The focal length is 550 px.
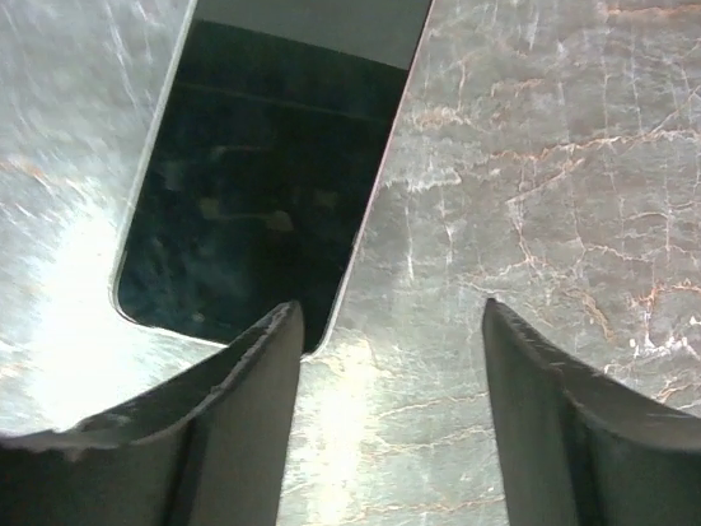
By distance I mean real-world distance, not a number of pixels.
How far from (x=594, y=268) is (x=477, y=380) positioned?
0.065m

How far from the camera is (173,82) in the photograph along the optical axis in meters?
0.174

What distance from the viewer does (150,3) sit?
172 mm

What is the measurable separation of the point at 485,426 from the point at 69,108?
0.183m

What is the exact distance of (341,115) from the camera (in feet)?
0.595

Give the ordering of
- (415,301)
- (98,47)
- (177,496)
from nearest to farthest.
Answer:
1. (177,496)
2. (98,47)
3. (415,301)

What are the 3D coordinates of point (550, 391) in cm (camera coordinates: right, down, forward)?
(3.2, 2.1, 8.5)

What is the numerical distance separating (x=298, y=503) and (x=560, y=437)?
151 millimetres

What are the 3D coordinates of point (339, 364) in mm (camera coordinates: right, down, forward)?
(-4, 37, 201)

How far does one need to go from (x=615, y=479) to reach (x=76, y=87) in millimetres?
177

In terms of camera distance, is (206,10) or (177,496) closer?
(177,496)

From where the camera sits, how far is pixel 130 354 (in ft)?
0.616

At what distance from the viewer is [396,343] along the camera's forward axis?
203 millimetres

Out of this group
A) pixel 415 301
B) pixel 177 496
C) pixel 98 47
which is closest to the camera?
pixel 177 496

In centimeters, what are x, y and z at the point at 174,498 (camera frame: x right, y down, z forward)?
(-2.0, 2.7, 6.7)

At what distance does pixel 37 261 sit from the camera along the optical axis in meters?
0.178

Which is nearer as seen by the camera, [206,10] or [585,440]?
[585,440]

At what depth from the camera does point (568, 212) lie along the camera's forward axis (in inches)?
8.17

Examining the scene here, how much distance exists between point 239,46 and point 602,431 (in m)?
0.155

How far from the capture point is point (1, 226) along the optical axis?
0.574 feet

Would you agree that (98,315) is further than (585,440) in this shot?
Yes

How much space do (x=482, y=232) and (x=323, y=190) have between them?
0.063 m

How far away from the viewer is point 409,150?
19.3 centimetres
